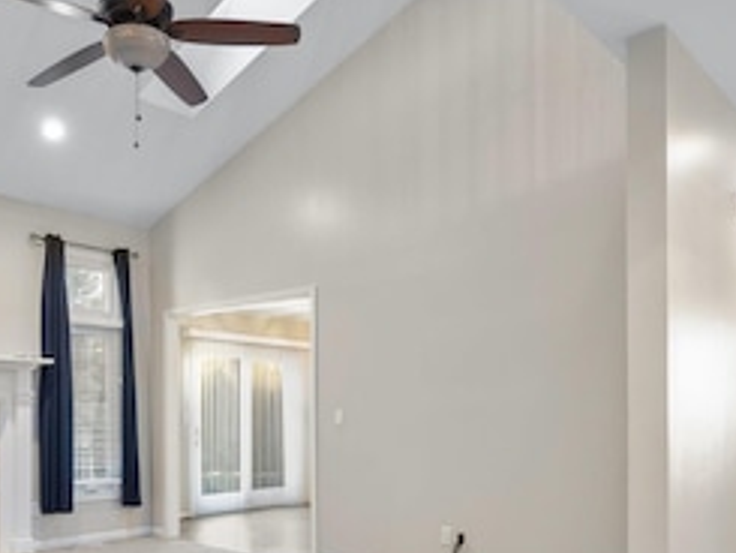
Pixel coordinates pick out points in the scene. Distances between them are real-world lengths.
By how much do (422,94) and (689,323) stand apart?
10.3ft

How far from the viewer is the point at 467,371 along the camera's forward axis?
5.05 metres

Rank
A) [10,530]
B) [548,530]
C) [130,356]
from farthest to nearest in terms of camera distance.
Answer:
[130,356] → [10,530] → [548,530]

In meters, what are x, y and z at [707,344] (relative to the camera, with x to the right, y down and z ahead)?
(1.21, 0.29, 3.06)

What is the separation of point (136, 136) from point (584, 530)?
4.11 m

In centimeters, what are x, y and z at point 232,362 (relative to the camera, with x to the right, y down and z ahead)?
(-167, 106, 905)

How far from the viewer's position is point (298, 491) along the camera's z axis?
9.68 m

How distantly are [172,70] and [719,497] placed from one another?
3.00m

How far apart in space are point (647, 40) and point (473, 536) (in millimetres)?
3102

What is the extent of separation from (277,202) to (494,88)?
190 centimetres

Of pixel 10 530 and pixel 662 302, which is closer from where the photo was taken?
pixel 662 302

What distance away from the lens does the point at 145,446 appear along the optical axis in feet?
22.7

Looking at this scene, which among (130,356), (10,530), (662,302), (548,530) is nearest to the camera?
(662,302)

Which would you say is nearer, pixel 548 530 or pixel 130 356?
pixel 548 530

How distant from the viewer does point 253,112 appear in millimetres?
6242

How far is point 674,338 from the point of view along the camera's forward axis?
2734 millimetres

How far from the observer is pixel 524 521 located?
469 centimetres

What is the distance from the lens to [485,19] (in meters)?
5.39

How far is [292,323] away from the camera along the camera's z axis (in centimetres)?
963

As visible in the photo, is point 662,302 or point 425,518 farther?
point 425,518

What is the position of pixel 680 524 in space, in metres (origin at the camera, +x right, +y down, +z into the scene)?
(1.02, 0.85, 2.67)

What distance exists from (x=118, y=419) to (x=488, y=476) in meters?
3.55

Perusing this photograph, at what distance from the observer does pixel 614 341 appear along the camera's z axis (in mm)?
4551
